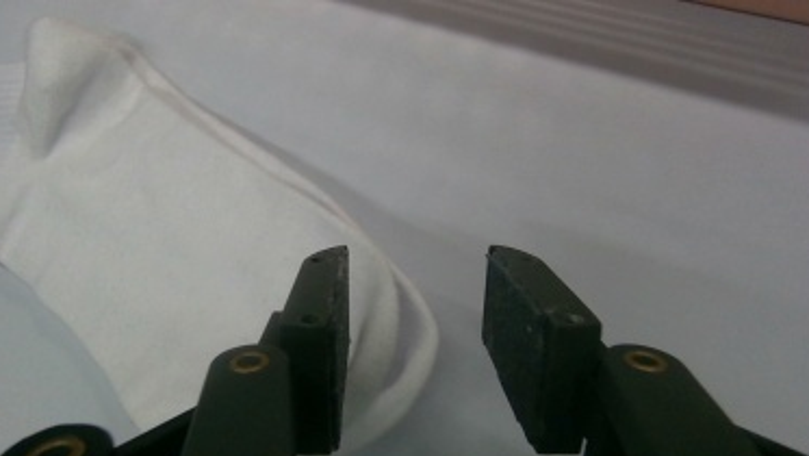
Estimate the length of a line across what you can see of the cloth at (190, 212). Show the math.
True span ≈ 8.8 cm
Opposite edges: (76, 331), (255, 146)
Span in the image = √((255 − 76)² + (331 − 146)²) = 257 px
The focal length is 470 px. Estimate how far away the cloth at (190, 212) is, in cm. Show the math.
Depth = focal length × true span ÷ span in the image = 470 × 8.8 ÷ 257 = 16.1 cm
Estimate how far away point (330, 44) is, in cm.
17.1
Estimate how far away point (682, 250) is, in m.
0.13
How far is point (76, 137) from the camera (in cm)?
18.0
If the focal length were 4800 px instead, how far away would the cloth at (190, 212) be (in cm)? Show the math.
Depth = focal length × true span ÷ span in the image = 4800 × 8.8 ÷ 257 = 164.4 cm
